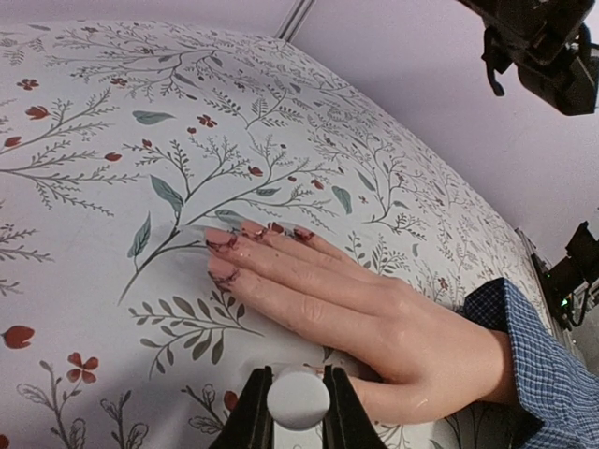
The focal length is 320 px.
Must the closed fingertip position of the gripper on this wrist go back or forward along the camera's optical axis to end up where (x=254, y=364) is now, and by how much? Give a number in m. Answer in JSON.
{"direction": "forward", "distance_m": 0.028}

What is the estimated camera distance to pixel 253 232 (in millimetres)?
162

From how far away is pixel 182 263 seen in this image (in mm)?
138

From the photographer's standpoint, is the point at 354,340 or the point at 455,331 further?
the point at 455,331

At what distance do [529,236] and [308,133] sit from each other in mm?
649

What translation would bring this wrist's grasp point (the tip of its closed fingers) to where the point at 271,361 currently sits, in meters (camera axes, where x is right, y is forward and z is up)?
(-0.011, 0.033, -0.008)

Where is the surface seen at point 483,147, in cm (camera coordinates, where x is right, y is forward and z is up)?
(41.4, 61.3, 16.2)

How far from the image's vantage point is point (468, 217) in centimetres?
43.5

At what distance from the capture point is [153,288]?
0.397 feet

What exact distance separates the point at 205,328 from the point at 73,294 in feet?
0.182

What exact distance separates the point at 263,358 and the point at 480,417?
158 mm

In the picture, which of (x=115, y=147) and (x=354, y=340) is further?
(x=115, y=147)

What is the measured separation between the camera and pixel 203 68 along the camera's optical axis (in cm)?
30.3

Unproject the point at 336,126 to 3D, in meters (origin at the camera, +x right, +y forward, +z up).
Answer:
(0.049, 0.380, 0.115)

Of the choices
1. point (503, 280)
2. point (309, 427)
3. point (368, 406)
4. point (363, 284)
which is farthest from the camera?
point (503, 280)

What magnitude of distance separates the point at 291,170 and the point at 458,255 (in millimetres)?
204

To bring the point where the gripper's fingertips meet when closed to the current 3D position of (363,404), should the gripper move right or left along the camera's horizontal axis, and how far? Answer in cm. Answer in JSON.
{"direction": "right", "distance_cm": 2.7}

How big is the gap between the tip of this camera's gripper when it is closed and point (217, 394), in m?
0.035

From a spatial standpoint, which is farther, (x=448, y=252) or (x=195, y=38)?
(x=195, y=38)

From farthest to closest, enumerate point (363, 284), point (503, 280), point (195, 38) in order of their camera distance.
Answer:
point (195, 38)
point (503, 280)
point (363, 284)

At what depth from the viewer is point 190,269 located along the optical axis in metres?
0.138

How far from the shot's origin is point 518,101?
53.7 centimetres

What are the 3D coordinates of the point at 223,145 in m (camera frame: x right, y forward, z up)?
(-0.053, 0.221, 0.054)

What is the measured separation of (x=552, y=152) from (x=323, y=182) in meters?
0.625

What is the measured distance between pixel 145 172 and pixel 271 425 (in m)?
0.146

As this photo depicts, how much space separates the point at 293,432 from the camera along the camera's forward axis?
0.106 m

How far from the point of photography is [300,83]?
442 millimetres
